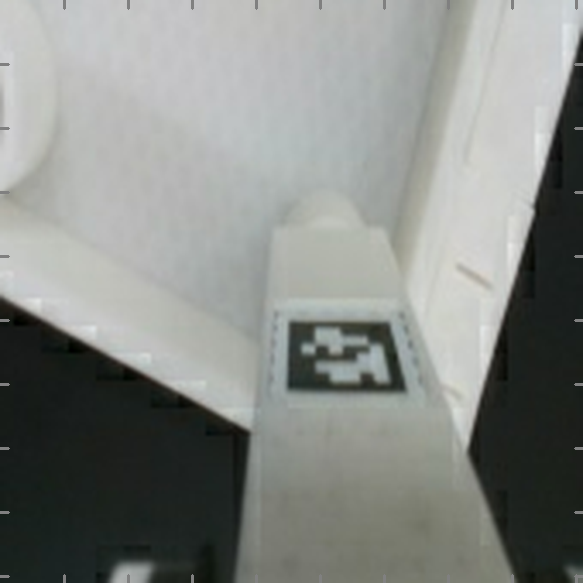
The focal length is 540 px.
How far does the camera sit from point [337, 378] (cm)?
Estimated at 9.5 cm.
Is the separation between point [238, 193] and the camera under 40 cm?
yep
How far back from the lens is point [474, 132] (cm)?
14.6 cm.
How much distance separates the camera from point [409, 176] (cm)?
It's roughly 17.0 cm from the lens.
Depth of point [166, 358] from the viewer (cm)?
I'd estimate 16.2 cm.
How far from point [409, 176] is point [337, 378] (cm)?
I'd say 8.5 cm.
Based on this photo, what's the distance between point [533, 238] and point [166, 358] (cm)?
Estimated: 12.2 cm.
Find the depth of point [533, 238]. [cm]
18.0 cm or so.
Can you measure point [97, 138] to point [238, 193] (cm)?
The distance is about 4.4 cm.
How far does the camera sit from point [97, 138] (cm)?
I'd say 17.4 cm.
